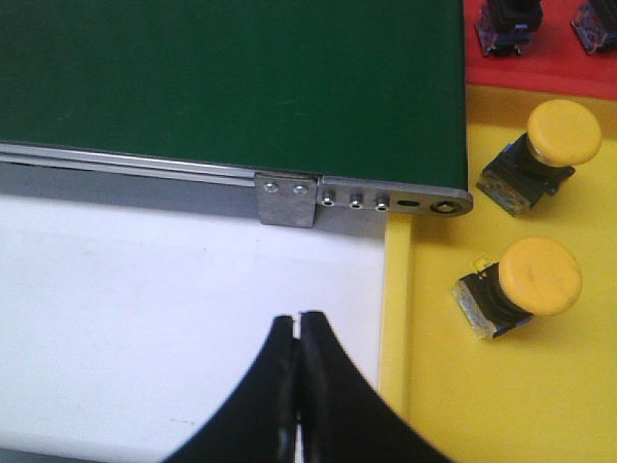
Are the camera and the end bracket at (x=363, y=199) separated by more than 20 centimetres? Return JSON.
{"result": true}
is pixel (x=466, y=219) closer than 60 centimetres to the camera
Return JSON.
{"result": true}
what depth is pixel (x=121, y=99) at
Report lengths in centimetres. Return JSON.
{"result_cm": 26.8}
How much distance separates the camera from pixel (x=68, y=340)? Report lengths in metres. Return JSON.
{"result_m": 0.294}
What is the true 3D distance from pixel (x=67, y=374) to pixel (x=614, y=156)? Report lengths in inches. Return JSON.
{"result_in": 14.7}
